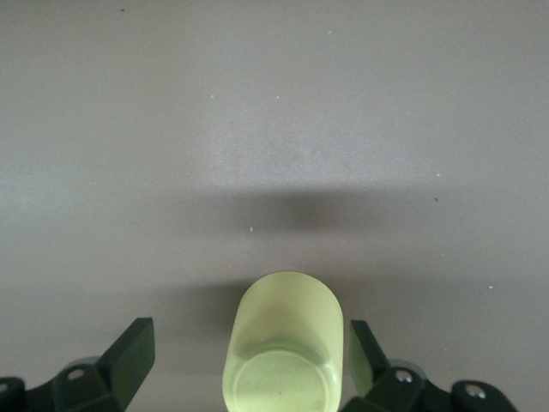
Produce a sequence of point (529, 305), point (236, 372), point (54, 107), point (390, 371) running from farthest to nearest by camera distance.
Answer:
point (54, 107)
point (529, 305)
point (236, 372)
point (390, 371)

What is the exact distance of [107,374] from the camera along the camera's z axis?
0.369 ft

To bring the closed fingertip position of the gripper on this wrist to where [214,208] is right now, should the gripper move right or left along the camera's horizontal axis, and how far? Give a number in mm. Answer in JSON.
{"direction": "left", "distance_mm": 33}

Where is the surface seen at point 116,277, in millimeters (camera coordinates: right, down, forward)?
(-119, 52, 245)

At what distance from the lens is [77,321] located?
0.818 feet

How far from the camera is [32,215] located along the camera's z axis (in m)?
0.248

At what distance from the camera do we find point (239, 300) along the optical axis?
9.33 inches

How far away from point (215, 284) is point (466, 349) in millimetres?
178

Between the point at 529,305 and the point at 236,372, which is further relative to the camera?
the point at 529,305

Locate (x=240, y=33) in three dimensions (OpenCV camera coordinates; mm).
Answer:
(-25, -119, 227)

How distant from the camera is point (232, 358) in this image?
0.159 meters

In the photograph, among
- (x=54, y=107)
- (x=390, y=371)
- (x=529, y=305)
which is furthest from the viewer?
(x=54, y=107)

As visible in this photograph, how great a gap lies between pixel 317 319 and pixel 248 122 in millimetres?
136

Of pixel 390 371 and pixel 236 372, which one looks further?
pixel 236 372

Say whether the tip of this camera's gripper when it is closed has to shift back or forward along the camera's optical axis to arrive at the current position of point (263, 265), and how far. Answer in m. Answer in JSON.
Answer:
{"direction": "forward", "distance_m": 0.070}

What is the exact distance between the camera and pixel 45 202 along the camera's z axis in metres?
0.247

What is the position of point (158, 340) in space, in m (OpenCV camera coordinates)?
(-0.088, 0.098, 0.244)

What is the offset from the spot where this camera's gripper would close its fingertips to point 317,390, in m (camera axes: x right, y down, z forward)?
(0.029, 0.022, -0.017)

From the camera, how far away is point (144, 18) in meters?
0.232

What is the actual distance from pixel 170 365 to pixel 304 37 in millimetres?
252

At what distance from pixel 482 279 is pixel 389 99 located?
0.136 meters

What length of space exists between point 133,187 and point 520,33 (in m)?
0.279

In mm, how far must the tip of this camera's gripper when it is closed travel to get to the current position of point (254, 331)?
2

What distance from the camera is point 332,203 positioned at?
22.7 cm

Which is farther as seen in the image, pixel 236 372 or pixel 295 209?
pixel 295 209

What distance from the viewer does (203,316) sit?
24.0 cm

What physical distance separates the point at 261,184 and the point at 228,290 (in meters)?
0.079
